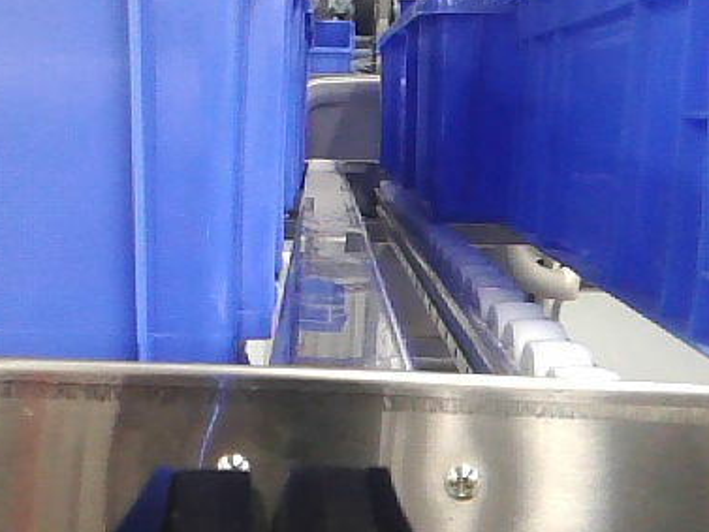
From the lens, the point at (x=266, y=211) is about 0.323m away.
Depth-wise, of the point at (x=476, y=130) and the point at (x=493, y=467), the nearer is the point at (x=493, y=467).
From the lens, the point at (x=130, y=414) is about 0.246m away.
The estimated depth of the point at (x=158, y=190) from the camera is 0.259m.
The point at (x=143, y=8) appears at a camera distance of 0.244m.
In this image, the depth of the point at (x=446, y=410) is roughly 0.246m.
